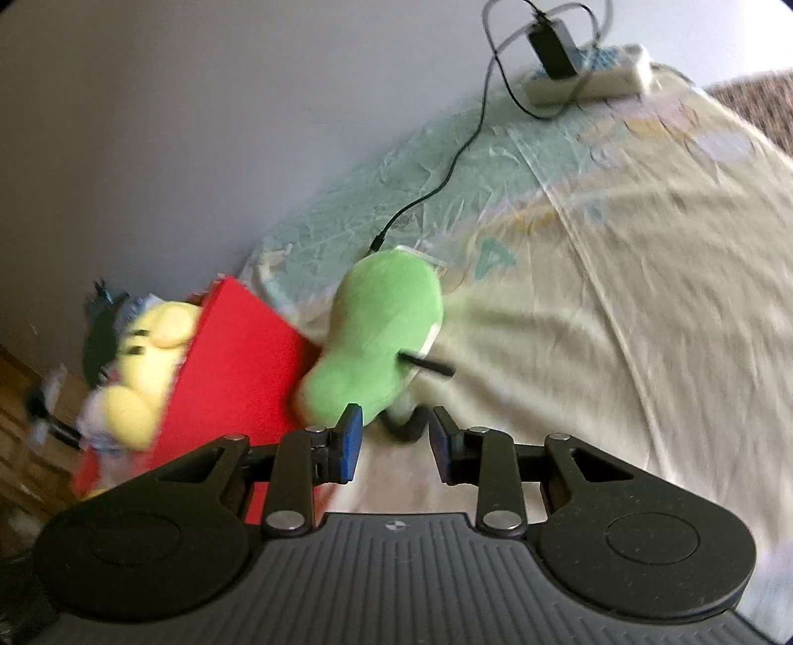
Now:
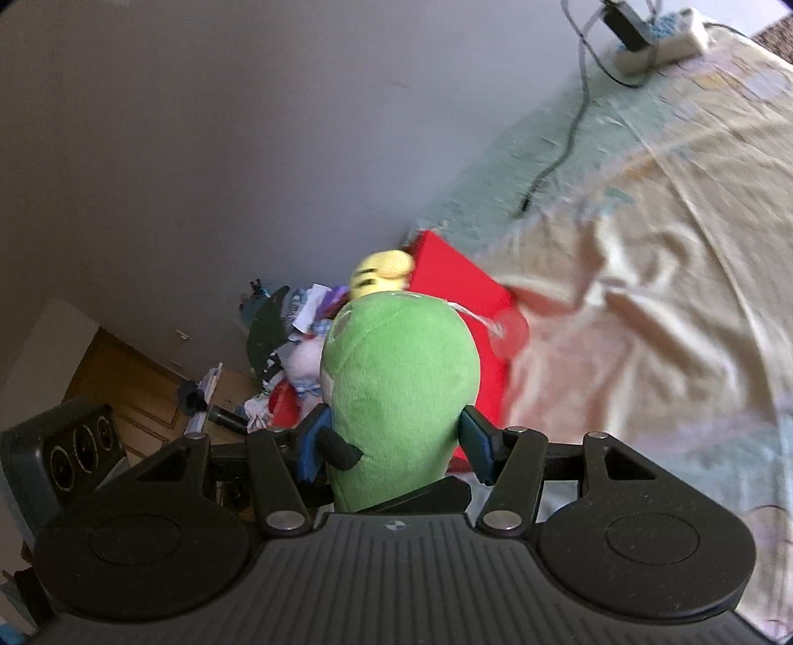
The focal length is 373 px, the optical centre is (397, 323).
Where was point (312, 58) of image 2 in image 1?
[188, 38]
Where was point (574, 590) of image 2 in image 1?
on the gripper
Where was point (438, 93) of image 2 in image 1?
[312, 96]
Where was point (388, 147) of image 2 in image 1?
[245, 151]
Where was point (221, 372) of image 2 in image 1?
[66, 378]
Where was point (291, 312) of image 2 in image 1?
[125, 324]
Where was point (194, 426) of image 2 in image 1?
[37, 436]
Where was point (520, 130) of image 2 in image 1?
[396, 150]
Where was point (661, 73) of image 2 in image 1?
[583, 109]
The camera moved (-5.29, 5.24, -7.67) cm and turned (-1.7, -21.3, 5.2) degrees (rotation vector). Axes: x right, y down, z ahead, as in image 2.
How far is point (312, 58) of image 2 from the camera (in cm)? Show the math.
In image 1: (188, 38)
Lens distortion: too large to triangulate
Estimated depth ≈ 55.6 cm
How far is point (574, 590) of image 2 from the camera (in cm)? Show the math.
In image 1: it moves with the camera, so can't triangulate
Estimated depth ≈ 3.9 cm
